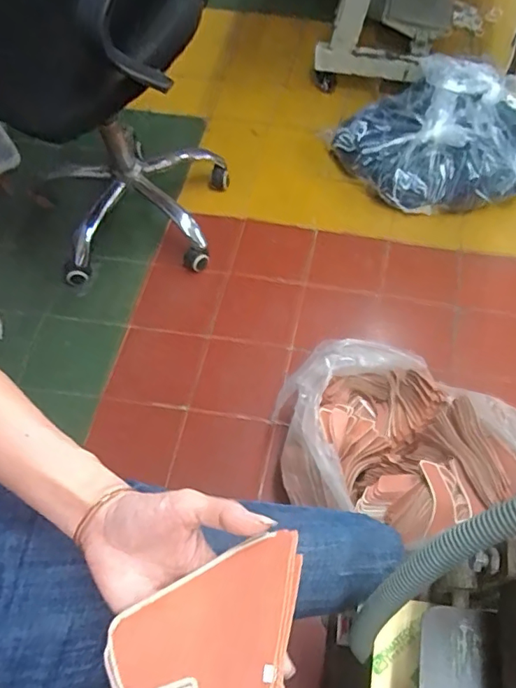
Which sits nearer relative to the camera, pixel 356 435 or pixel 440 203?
pixel 356 435

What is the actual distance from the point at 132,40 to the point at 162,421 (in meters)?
0.77

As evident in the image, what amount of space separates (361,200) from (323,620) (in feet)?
3.59

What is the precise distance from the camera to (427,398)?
3.010ft

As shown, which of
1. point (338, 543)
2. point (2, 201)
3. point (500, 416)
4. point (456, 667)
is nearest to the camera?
point (456, 667)

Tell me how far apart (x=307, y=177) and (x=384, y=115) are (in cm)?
26.0

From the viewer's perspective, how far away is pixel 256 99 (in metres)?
1.63

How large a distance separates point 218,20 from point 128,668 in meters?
1.76

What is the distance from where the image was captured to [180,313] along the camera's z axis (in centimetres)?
129.2

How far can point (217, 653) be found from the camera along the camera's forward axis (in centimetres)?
27.3

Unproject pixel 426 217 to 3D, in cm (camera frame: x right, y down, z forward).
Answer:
(46.1, -32.1, 137.8)

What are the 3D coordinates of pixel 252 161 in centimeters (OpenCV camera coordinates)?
(0.7, -49.8, 159.2)

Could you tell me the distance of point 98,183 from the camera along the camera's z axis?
1.45 m

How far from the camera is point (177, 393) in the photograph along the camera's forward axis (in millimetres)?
1211

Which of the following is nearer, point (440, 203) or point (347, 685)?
point (347, 685)

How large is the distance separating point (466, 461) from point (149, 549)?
2.266ft

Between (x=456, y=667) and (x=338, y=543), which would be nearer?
(x=456, y=667)

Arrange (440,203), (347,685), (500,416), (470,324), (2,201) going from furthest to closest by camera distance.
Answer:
(2,201) > (440,203) > (470,324) > (500,416) > (347,685)

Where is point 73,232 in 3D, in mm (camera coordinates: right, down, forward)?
(-438, -251, 1414)

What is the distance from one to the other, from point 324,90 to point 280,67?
0.14 metres

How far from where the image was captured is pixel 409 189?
1364 mm

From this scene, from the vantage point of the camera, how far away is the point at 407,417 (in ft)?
3.05

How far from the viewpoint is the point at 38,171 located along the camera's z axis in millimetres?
1509
